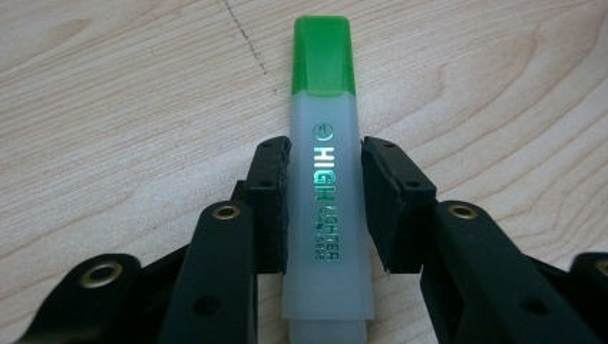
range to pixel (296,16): 147 mm
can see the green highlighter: YES
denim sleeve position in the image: not in view
